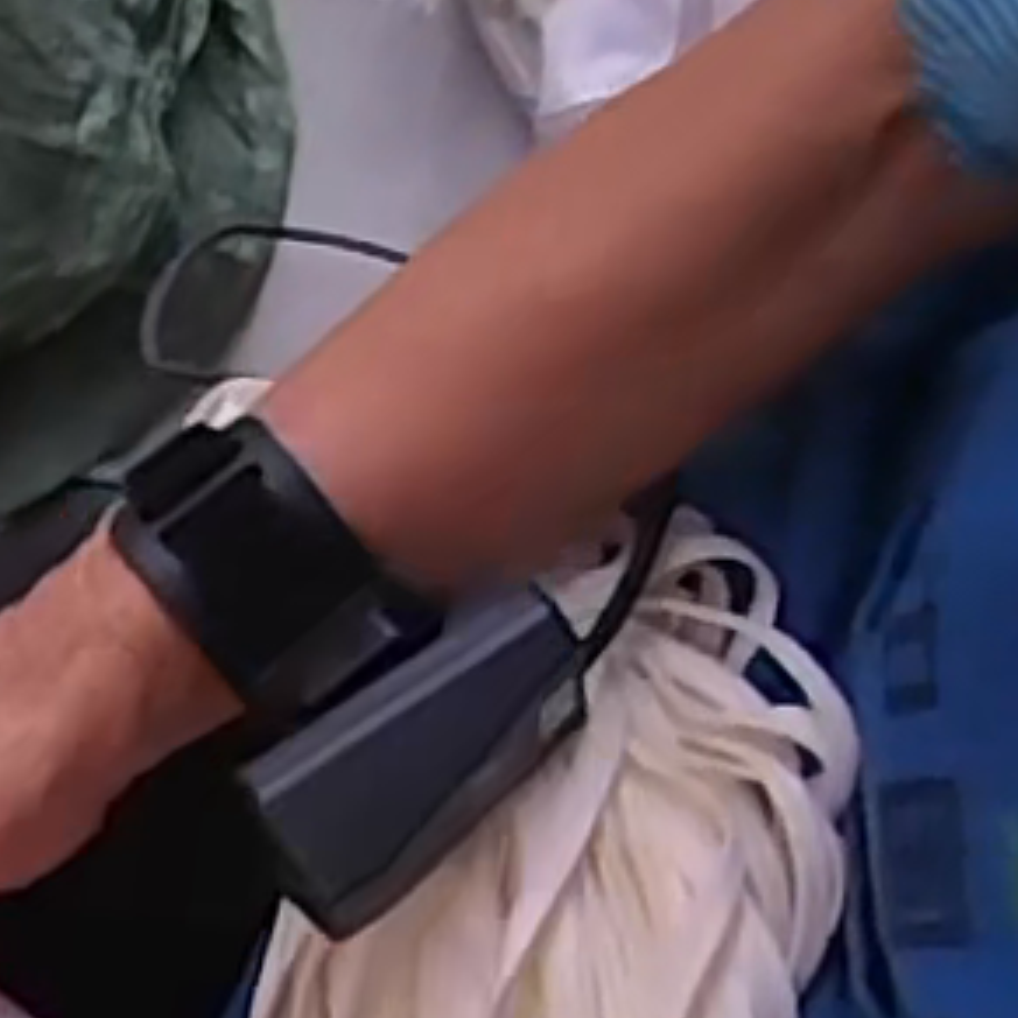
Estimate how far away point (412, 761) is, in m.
0.371
